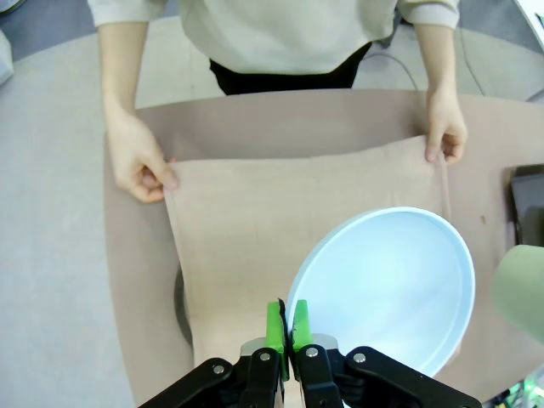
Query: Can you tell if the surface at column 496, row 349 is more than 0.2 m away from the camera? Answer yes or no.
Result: Yes.
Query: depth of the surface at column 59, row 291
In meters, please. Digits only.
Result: 1.048
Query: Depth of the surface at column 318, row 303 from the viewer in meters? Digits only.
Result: 0.152
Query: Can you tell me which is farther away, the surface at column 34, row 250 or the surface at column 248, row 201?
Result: surface at column 34, row 250
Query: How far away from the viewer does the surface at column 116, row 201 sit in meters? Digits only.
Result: 0.392
